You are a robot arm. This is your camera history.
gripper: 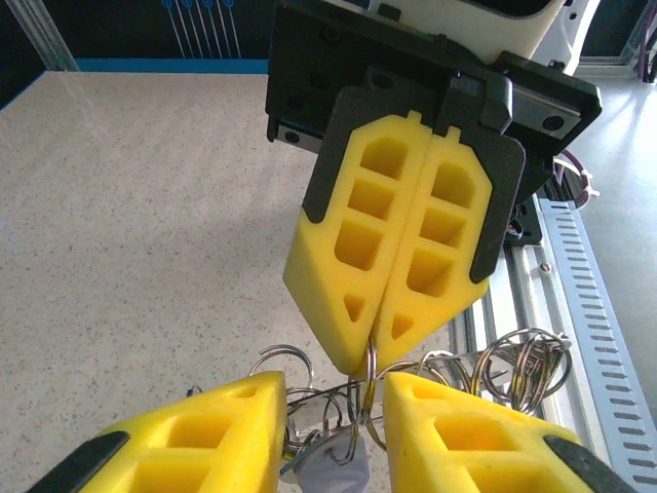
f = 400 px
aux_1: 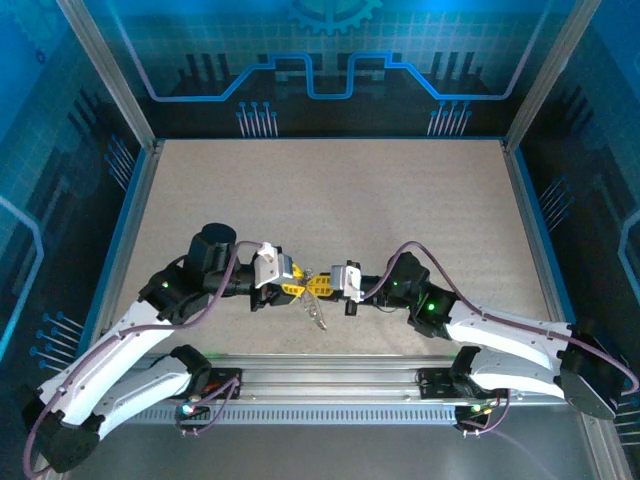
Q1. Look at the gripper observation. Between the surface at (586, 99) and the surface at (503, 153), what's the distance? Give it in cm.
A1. ~4.2 cm

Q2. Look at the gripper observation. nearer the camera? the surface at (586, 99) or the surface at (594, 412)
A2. the surface at (586, 99)

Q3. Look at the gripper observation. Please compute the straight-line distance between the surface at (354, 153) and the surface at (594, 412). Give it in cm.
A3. ~33.5 cm

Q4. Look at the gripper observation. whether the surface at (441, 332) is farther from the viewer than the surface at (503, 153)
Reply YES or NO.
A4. YES

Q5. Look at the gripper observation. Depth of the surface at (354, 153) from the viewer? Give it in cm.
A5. ~9.8 cm

